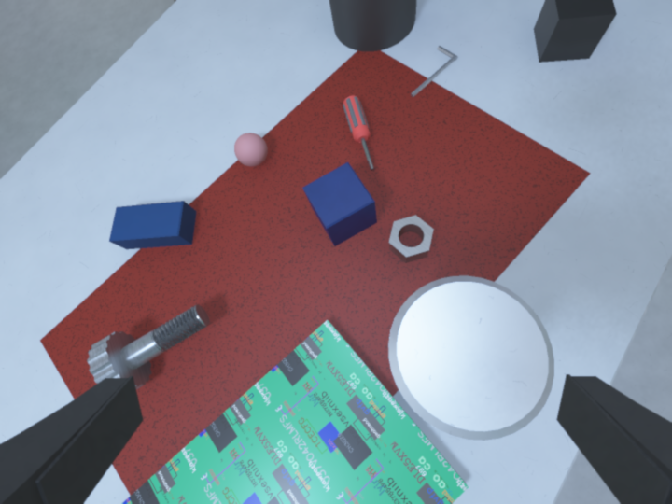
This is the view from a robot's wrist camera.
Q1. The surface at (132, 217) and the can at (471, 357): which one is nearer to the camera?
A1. The can at (471, 357).

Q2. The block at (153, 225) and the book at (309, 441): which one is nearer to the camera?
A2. The book.

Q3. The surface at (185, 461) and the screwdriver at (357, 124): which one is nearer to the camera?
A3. The surface at (185, 461).

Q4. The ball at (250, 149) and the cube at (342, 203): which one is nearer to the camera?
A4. The cube.

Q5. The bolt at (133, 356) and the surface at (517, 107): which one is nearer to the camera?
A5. The bolt at (133, 356).

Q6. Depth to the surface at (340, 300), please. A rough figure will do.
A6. Approx. 11 inches.

